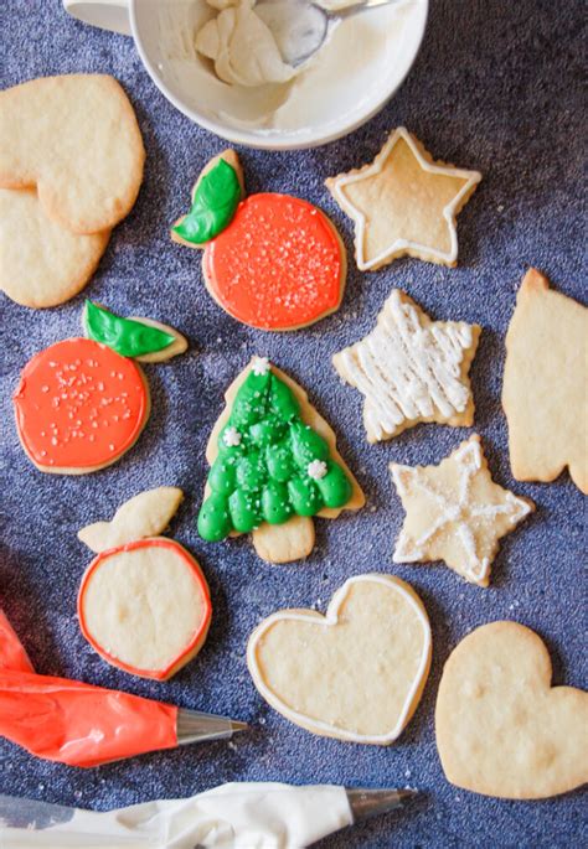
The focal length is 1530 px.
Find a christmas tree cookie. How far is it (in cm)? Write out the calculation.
Location: (272, 466)
Endpoints: (262, 357), (282, 560)
Apparent span = √((282 − 262)² + (560 − 357)²) = 204 px
True span ≈ 9.4 cm
Distance = focal length × true span ÷ apparent span = 1530 × 9.4 ÷ 204 = 70.5 cm
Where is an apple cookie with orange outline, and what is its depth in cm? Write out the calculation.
Location: (143, 590)
Endpoints: (135, 496), (153, 677)
Apparent span = √((153 − 135)² + (677 − 496)²) = 182 px
True span ≈ 8.5 cm
Distance = focal length × true span ÷ apparent span = 1530 × 8.5 ÷ 182 = 71.5 cm
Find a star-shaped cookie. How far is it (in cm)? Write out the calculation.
Location: (403, 203)
Endpoints: (344, 211), (474, 190)
Apparent span = √((474 − 344)² + (211 − 190)²) = 132 px
True span ≈ 6.0 cm
Distance = focal length × true span ÷ apparent span = 1530 × 6.0 ÷ 132 = 69.5 cm
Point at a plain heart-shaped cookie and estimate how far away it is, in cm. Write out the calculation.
Location: (346, 661)
Endpoints: (257, 688), (429, 635)
Apparent span = √((429 − 257)² + (688 − 635)²) = 180 px
True span ≈ 8.3 cm
Distance = focal length × true span ÷ apparent span = 1530 × 8.3 ÷ 180 = 70.6 cm
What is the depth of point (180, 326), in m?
0.718
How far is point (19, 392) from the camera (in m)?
0.722
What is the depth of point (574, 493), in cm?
70.3
